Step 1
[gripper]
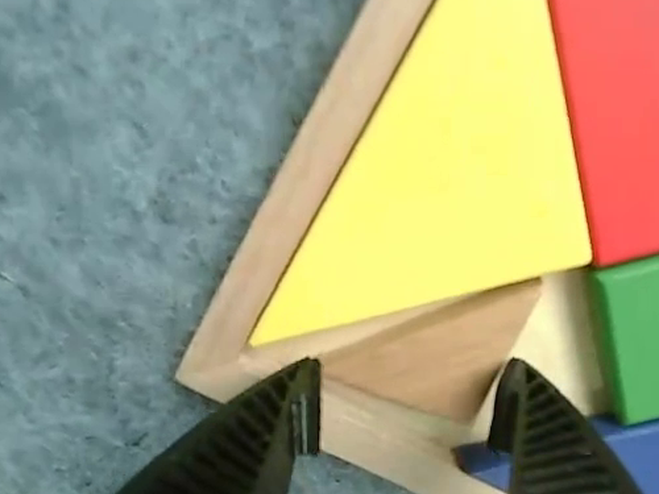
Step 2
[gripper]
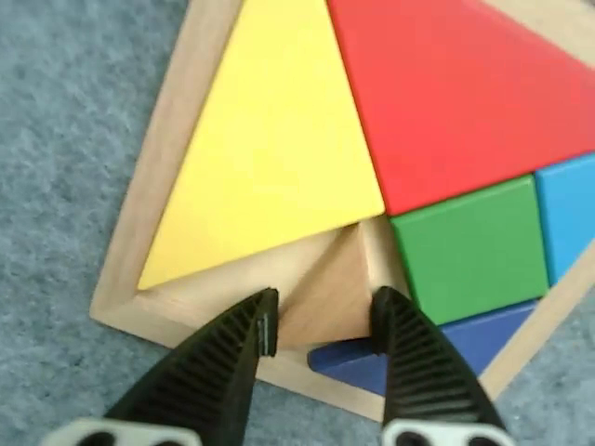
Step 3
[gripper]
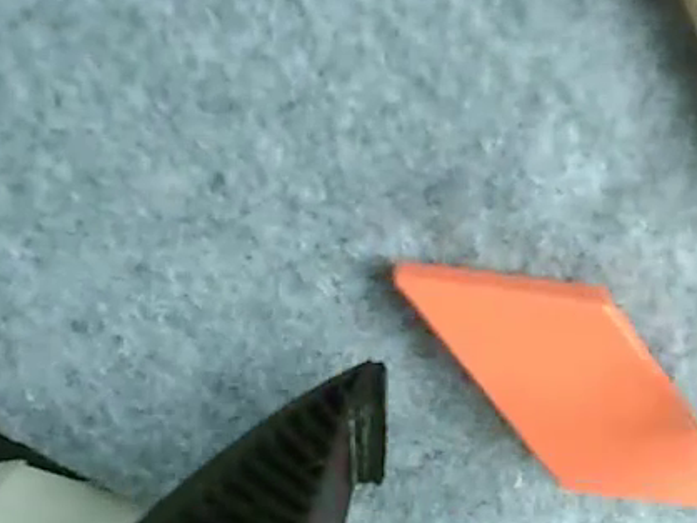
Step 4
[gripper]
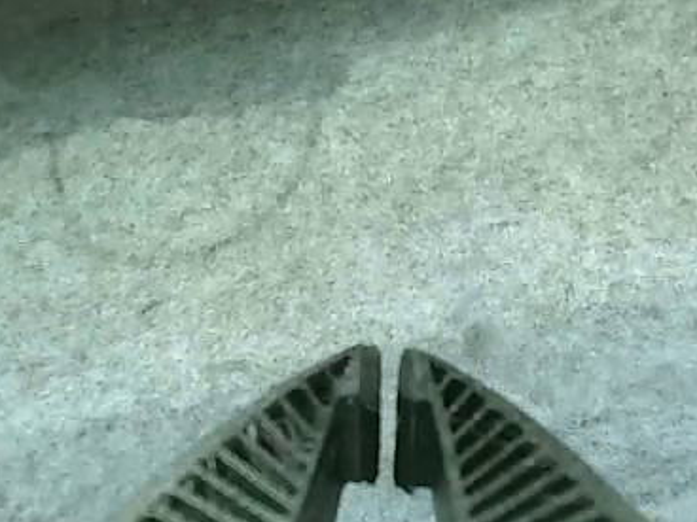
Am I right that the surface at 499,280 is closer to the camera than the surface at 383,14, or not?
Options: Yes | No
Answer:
Yes
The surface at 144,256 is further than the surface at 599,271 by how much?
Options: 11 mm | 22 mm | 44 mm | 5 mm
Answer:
44 mm
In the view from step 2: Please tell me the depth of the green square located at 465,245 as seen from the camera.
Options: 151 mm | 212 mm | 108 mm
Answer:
108 mm
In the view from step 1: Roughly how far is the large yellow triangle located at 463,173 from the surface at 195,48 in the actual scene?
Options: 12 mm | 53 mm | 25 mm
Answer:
53 mm
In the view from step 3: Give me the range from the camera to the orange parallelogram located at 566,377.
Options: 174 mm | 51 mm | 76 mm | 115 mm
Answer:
115 mm
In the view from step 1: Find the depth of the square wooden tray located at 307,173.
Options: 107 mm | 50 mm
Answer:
107 mm
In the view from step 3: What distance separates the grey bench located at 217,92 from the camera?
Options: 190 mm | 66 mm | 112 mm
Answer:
112 mm
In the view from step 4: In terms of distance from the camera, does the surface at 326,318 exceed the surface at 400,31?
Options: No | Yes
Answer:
No
